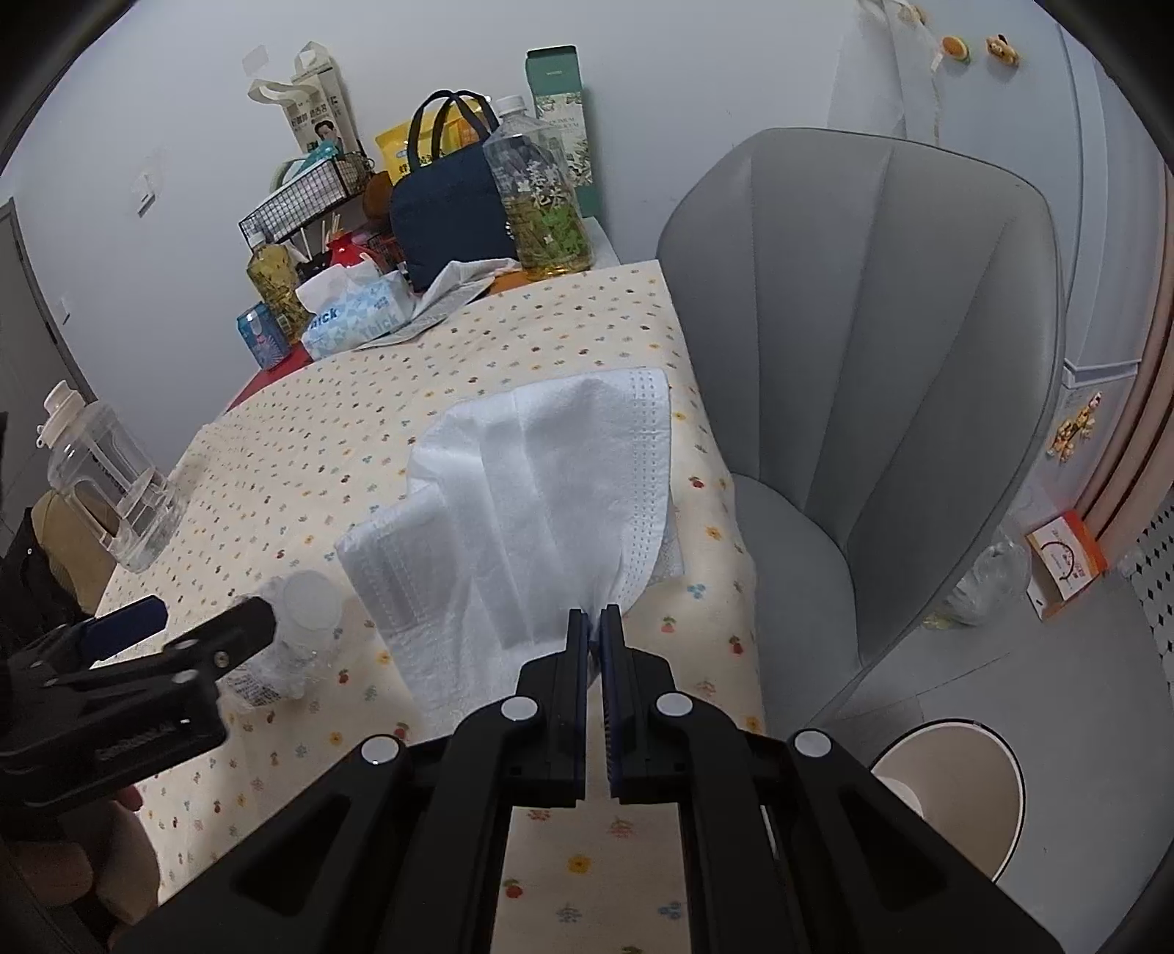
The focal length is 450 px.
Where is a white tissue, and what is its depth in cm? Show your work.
Location: (536, 508)
Edges: (458, 405), (583, 609)
Apparent span = sqrt((583 - 458)**2 + (609 - 405)**2) = 239 px
Real span ~ 6.6 cm
Depth = focal length * real span / apparent span = 450 * 6.6 / 239 = 12.4 cm
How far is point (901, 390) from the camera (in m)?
0.340
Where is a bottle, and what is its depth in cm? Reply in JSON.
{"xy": [523, 150], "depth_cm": 36.6}
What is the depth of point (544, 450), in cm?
11.8
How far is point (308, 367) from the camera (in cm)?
47.3
